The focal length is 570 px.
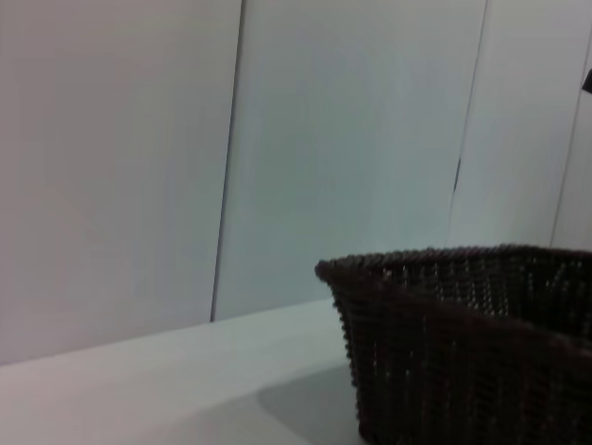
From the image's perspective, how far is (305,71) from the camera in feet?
1.784

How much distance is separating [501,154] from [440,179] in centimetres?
14.0

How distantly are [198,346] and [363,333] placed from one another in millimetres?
193

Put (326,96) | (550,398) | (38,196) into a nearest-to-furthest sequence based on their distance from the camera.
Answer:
(550,398) → (38,196) → (326,96)

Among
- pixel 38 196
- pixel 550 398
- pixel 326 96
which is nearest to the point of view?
pixel 550 398

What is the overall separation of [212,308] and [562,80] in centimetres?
64.4

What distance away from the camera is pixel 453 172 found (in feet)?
2.439

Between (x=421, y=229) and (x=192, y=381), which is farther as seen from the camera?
(x=421, y=229)

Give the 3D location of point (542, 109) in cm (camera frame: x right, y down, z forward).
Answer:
(36.0, -16.6, 85.3)

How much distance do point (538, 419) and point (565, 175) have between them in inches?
29.60

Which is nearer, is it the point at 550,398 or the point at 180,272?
the point at 550,398

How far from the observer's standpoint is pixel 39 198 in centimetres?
41.2

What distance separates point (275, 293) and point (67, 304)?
215 mm

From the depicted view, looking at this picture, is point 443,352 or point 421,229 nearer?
point 443,352

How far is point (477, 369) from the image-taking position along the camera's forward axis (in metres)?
0.311

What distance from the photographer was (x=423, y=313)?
0.322 meters

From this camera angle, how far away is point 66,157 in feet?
1.375

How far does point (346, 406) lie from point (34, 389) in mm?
227

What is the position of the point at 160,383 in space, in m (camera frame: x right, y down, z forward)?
(-0.103, 0.121, 0.435)

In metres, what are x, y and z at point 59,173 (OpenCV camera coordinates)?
(-0.171, -0.036, 0.418)

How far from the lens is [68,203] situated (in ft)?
1.403

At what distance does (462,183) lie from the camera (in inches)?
30.01

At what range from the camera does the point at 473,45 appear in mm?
704
